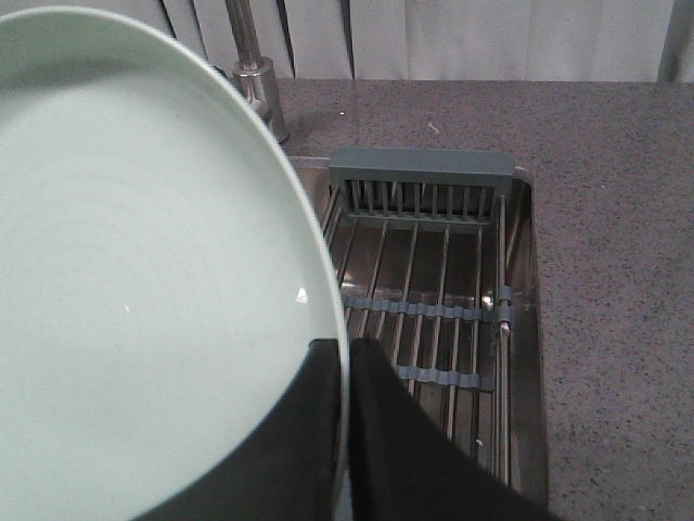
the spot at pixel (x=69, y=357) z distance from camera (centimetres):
15.5
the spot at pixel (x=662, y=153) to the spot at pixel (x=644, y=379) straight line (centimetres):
26.8
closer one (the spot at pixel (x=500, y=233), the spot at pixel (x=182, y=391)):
spot at pixel (x=182, y=391)
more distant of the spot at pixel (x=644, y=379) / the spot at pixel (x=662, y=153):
spot at pixel (x=662, y=153)
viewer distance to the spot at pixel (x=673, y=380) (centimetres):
34.8
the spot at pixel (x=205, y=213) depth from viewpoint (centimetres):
15.0
